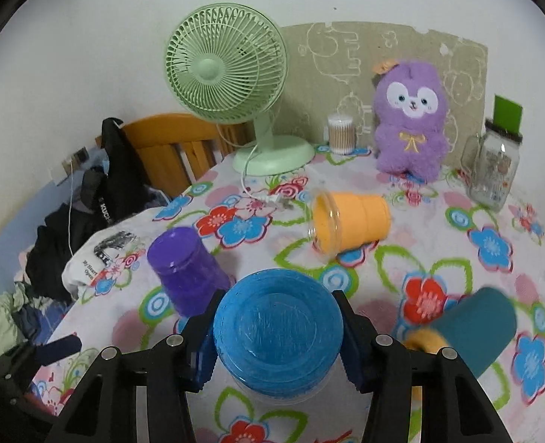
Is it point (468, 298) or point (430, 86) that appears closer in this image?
point (468, 298)

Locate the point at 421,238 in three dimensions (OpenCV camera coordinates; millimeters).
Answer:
(187, 19, 247)

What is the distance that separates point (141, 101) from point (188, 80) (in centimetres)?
56.3

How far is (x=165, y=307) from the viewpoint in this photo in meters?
0.234

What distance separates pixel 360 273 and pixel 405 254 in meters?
0.063

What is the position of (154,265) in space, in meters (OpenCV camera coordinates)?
(-0.103, 0.037, 0.179)

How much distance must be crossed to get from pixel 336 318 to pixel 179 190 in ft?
2.914

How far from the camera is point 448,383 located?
0.042m

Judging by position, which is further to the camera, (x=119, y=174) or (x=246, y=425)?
(x=119, y=174)

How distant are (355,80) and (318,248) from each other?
14.20 inches

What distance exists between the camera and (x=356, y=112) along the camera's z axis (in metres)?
0.429

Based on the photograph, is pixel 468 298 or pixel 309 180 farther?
pixel 309 180

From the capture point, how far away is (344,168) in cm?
40.7

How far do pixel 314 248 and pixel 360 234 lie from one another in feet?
0.208

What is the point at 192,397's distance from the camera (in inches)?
5.95

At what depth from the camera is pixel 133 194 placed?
81.3 centimetres

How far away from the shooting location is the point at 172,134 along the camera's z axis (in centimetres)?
66.9

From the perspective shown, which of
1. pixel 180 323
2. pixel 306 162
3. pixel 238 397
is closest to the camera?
pixel 238 397

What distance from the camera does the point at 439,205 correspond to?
287mm

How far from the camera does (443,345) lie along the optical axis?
102 mm

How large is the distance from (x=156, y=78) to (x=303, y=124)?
0.524m

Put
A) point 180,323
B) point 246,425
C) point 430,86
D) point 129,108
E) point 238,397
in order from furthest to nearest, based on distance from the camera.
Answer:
point 129,108, point 430,86, point 180,323, point 238,397, point 246,425

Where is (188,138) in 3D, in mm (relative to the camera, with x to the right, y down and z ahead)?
(-260, -259, 652)
